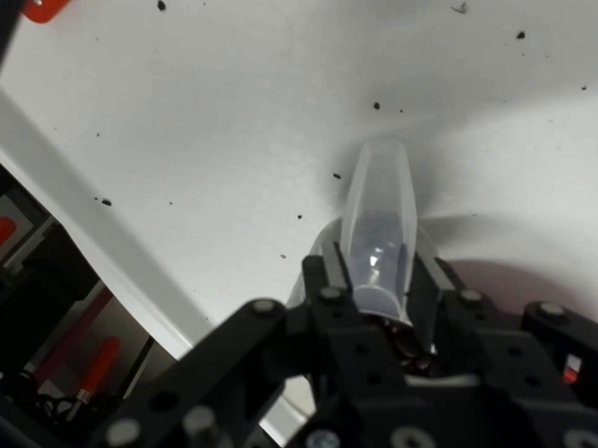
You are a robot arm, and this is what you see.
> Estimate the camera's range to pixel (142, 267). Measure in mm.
353 mm from the camera.
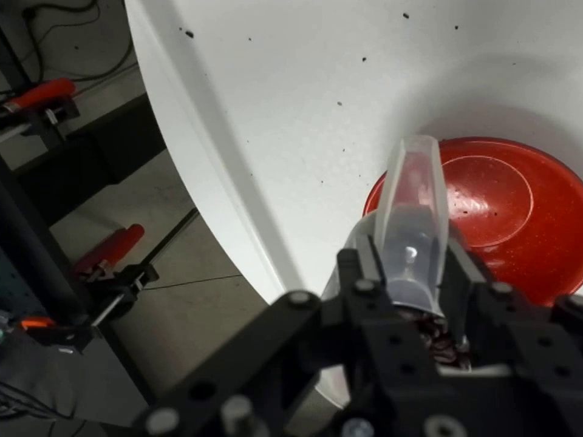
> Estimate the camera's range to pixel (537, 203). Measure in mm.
327 mm from the camera.
